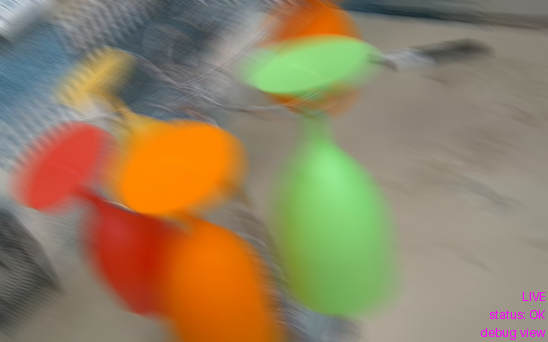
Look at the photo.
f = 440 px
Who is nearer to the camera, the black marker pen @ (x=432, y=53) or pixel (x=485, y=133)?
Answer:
pixel (x=485, y=133)
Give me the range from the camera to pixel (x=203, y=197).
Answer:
about 22.3 centimeters
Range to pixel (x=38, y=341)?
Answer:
about 60.6 centimeters
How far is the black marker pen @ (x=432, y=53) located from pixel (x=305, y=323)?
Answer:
about 48.6 centimeters
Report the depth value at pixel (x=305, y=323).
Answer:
about 51.5 centimeters
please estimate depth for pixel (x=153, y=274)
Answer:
about 36.5 centimeters
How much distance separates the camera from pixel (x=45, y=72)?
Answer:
about 59.8 centimeters
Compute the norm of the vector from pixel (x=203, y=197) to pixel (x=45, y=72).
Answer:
about 50.9 centimeters
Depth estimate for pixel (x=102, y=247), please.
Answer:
about 34.5 centimeters
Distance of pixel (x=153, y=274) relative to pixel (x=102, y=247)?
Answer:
about 4.9 centimeters
